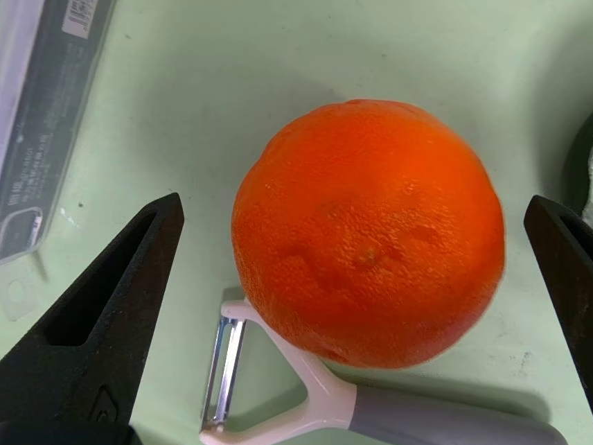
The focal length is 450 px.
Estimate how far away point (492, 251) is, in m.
0.10
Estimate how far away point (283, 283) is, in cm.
10.1
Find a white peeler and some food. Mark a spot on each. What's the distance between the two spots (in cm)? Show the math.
White peeler: at (310, 408), depth ≈ 17.4 cm
Food: at (366, 230), depth ≈ 9.3 cm
Offset across the image ≈ 7.0 cm
Depth offset = 17.4 − 9.3 = 8.1 cm
Distance = √(offset across the image² + depth offset²) = √(7.0² + 8.1²) = 10.7 cm
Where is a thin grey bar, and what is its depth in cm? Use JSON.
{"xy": [16, 117], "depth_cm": 13.2}
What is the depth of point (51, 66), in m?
0.14
